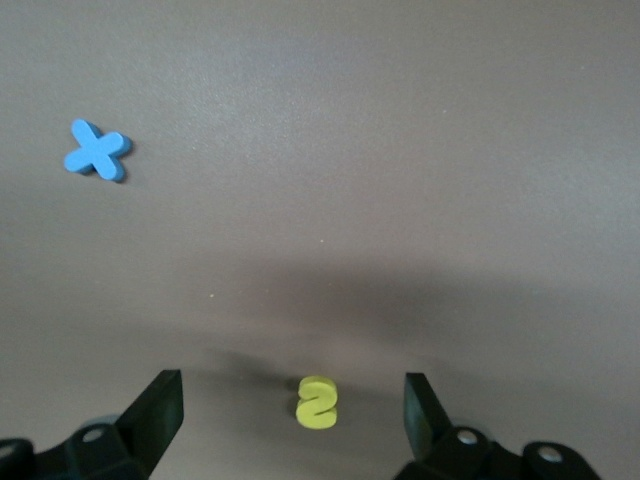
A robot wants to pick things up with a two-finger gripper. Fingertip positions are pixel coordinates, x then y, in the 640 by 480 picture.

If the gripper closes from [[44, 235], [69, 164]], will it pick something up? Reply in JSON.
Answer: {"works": false, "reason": "finger_hits_object"}

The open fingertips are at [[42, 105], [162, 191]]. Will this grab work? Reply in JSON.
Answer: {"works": true}

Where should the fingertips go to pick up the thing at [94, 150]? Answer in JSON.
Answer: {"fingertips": [[53, 140], [150, 161]]}

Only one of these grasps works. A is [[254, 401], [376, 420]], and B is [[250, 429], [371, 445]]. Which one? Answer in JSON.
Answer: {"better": "A", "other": "misses"}

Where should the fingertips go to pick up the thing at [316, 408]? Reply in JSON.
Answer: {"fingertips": [[275, 398], [356, 400]]}

